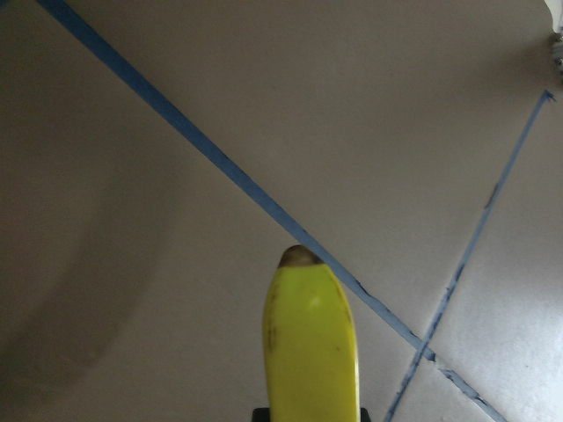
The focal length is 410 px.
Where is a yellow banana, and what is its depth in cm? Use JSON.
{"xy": [308, 325], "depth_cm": 12.7}
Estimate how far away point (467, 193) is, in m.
0.411
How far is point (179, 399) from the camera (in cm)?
25.9
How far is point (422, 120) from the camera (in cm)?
36.6
